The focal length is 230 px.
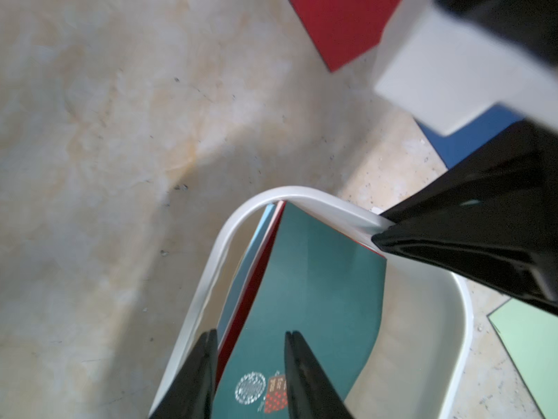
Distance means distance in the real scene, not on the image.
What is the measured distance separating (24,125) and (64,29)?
0.280 ft

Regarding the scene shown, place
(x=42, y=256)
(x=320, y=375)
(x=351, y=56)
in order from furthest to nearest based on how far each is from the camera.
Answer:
(x=351, y=56), (x=42, y=256), (x=320, y=375)

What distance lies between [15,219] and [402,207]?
285 millimetres

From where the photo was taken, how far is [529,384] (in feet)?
0.792

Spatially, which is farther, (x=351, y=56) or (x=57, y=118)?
(x=351, y=56)

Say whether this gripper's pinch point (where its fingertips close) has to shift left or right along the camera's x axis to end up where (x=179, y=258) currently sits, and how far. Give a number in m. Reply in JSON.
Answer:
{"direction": "left", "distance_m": 0.075}

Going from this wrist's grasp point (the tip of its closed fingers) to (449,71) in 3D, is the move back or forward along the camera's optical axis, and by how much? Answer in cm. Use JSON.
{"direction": "back", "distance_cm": 4.1}

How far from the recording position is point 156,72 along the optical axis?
19.6 centimetres

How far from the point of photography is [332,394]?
67 mm

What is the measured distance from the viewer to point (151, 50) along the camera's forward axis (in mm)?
197

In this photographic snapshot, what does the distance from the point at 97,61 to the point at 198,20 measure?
0.095 m

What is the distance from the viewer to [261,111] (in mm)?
211

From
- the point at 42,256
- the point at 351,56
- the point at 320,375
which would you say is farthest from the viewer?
the point at 351,56

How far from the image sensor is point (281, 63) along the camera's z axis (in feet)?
0.710

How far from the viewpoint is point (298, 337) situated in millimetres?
91

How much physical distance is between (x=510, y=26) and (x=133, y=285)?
9.12 inches

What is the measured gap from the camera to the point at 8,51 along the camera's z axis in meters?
0.176

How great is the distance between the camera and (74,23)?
187 millimetres

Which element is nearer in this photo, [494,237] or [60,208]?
[494,237]

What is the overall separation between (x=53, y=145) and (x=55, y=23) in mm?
101

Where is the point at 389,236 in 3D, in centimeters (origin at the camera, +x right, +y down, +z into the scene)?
(5.5, 1.3, 12.5)

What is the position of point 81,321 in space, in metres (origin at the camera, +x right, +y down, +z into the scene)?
(-0.161, 0.086, 0.175)

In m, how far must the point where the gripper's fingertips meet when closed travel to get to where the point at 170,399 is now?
0.039

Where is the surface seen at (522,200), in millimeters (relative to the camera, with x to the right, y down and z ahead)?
(81, -3, 87)

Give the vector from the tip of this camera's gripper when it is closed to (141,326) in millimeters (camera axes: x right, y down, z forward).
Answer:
(-105, 41, 88)

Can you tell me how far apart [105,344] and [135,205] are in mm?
109
